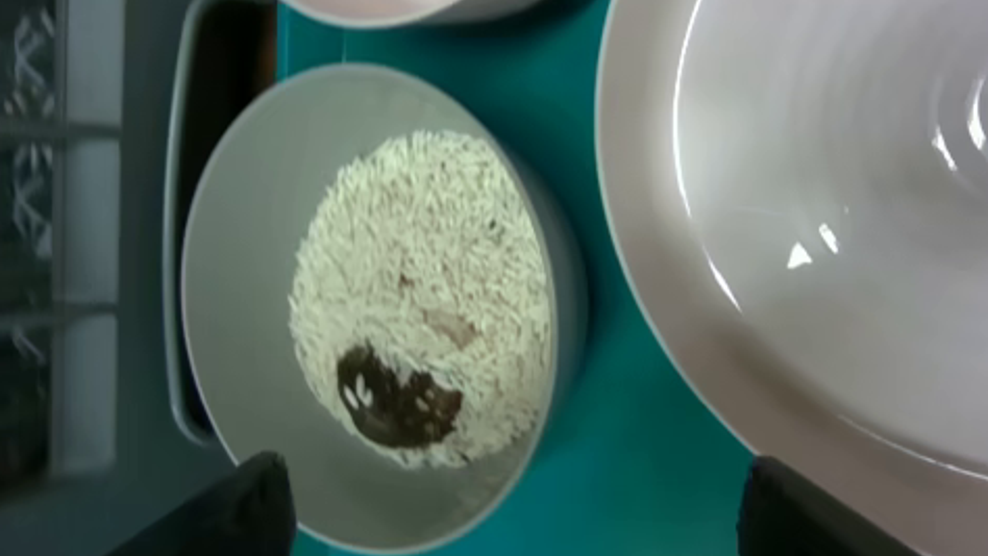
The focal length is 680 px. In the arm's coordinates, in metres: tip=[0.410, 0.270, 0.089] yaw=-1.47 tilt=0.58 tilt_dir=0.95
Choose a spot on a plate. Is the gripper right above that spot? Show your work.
Plate: at (891, 130)
Where the gripper would land: (667, 359)
Error right in the image ≈ 0.049 m
Error up in the image ≈ 0.057 m
Image right, in the arm's axes = (cos(yaw), sin(yaw)) = (cos(-1.47), sin(-1.47)) = (0.101, -0.995)
Image up, in the arm's axes = (-sin(yaw), cos(yaw)) = (0.995, 0.101)
Move = error right × image right + error up × image up = 0.049 × (0.101, -0.995) + 0.057 × (0.995, 0.101) = (0.062, -0.043) m
New position = tip + move = (0.410, 0.270) + (0.062, -0.043) = (0.472, 0.227) m
Distance to move = √(0.062² + (-0.043)²) = 0.075 m
Lined up (within 0.02 m)? 0.075 ≥ 0.02, so no
